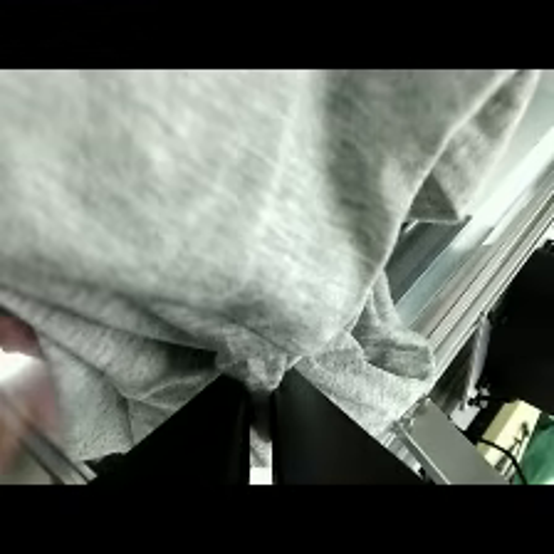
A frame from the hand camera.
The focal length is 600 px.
Quick one: depth of the surface at (x=495, y=273)?
A. 27.8 cm B. 155.2 cm C. 87.4 cm D. 49.3 cm
D.
What's the length of the vector from the surface at (x=421, y=263) to the surface at (x=530, y=189)?
A. 8.4 cm B. 17.9 cm C. 3.9 cm
B.
The surface at (x=518, y=206) closer than the surface at (x=421, y=263)?
A. Yes B. No
B.
Checking: how far is the surface at (x=468, y=265) from my camera right now?
A. 71.0 cm B. 46.7 cm
B.
How far does the surface at (x=518, y=206) sit from the surface at (x=468, y=265)?
A. 7.3 cm B. 4.9 cm C. 3.3 cm
A.
Based on this photo, what's the distance between the surface at (x=530, y=231) and the surface at (x=495, y=273)?
A. 6.2 cm B. 4.3 cm
A.
